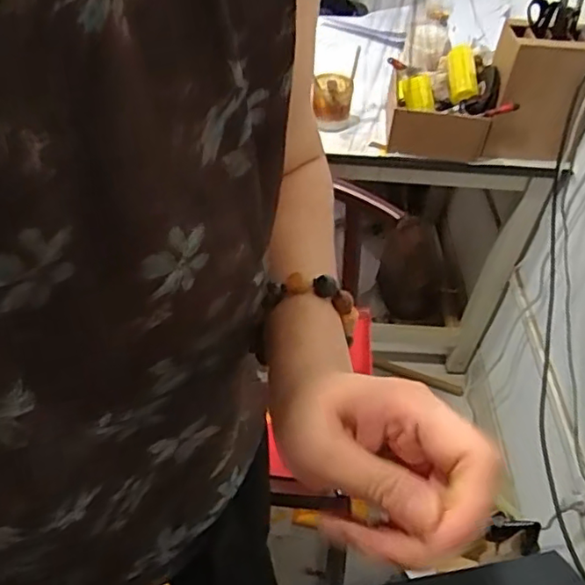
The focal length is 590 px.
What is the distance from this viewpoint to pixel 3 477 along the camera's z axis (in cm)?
24.9

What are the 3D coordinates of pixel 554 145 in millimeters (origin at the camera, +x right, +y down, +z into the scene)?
(477, -267, 1065)

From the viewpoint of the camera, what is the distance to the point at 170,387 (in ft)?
0.954

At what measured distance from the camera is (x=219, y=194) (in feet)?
0.859

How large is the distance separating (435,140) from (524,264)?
40.3cm

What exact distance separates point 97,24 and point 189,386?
0.174m

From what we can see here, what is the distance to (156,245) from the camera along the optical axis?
24.2 cm

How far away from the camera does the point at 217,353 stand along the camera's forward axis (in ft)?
0.967

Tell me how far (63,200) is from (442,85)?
1.100 meters

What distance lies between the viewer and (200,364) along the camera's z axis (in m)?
0.292

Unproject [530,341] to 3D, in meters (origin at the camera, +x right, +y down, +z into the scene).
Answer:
(0.535, 0.109, 1.315)

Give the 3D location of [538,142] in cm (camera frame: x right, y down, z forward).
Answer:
(45.2, -27.6, 107.8)

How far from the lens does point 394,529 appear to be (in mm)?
241

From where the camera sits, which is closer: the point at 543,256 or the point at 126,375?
the point at 126,375

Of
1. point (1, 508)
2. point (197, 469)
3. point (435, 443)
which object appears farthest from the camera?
point (197, 469)

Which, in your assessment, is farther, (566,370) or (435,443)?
(566,370)

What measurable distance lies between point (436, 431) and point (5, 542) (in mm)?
208

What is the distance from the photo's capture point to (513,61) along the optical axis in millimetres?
1071

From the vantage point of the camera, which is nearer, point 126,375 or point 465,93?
point 126,375

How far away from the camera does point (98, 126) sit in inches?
8.13

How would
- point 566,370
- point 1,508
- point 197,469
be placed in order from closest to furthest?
1. point 1,508
2. point 197,469
3. point 566,370

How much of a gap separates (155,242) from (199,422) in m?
0.132

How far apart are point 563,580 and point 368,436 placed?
143 mm
